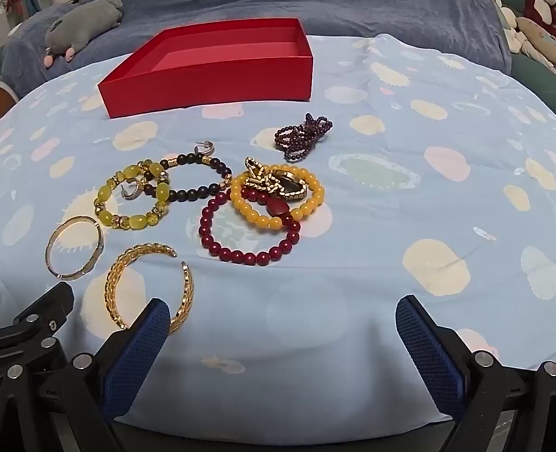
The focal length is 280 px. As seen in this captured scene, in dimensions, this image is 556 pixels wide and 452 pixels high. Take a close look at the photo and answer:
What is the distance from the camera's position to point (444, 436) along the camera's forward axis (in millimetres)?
97

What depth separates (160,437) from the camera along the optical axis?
104 mm

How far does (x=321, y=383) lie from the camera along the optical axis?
12.1cm

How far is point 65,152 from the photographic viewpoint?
0.25 meters

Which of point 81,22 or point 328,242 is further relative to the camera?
point 81,22

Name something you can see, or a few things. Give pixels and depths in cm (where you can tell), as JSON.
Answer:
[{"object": "thin gold bangle", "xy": [94, 256]}, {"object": "dark bead bracelet", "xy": [196, 194]}, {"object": "open gold cuff", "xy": [110, 289], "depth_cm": 15.0}, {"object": "orange bead bracelet", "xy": [255, 216]}, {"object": "yellow bead bracelet", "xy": [103, 195]}, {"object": "red bead bracelet", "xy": [237, 255]}]

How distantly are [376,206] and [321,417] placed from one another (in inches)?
5.43

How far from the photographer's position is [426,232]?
0.17 metres

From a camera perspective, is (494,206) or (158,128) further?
(158,128)

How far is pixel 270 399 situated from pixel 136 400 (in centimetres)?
7.1

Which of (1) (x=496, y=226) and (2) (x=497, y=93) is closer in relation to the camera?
(1) (x=496, y=226)

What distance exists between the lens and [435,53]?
0.44 meters

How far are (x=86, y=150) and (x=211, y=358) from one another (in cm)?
25.6

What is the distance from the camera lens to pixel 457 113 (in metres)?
0.28

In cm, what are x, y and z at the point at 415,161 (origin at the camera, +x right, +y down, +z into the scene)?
(11.7, -5.5, 21.6)

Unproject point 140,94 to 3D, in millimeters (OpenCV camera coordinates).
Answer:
(-152, -144, 260)

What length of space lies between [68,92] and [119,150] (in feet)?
1.07

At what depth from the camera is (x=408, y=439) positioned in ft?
0.33
